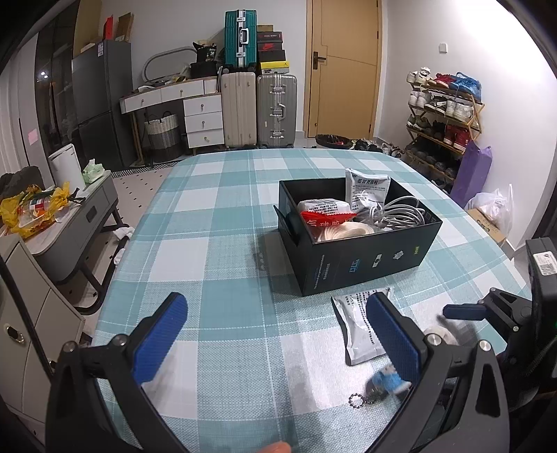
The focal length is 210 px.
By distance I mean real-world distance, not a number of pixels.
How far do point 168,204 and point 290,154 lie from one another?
351mm

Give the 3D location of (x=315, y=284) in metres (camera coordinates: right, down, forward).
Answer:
(0.038, 0.052, 0.205)

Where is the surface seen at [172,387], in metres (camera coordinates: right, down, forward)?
(-0.089, 0.132, 0.130)

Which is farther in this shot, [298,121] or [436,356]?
[298,121]

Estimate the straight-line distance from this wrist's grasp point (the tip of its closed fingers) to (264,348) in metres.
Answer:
0.080

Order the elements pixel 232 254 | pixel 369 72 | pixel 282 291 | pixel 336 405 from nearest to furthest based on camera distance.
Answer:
pixel 336 405
pixel 282 291
pixel 232 254
pixel 369 72

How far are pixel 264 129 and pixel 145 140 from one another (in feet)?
4.030

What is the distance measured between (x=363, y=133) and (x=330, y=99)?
2.080 ft

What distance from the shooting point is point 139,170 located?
1.681 meters

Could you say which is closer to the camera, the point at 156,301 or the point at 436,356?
the point at 436,356

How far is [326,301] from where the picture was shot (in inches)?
8.26

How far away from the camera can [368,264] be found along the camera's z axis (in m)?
0.207

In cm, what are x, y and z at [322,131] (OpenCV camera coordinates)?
(54.6, -119.8, 232.1)

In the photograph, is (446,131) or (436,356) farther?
(446,131)

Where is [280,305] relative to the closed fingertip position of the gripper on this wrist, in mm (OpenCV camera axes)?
(4, 39, 77)

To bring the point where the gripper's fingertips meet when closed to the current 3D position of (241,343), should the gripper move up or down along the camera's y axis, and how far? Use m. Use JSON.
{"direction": "down", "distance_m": 0.066}

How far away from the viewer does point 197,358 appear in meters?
0.157

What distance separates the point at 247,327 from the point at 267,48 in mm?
2095

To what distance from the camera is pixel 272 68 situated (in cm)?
148.6

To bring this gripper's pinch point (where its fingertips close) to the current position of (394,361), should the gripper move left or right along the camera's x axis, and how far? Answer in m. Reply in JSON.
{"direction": "right", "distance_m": 0.053}

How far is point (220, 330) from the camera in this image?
0.181 meters

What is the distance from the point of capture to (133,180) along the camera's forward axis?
1525mm

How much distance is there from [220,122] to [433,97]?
183.8 centimetres

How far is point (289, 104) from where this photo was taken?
1.637 metres

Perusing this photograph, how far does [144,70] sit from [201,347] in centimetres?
253.9

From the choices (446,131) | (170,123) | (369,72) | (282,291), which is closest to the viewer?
(282,291)

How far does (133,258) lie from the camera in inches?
9.66
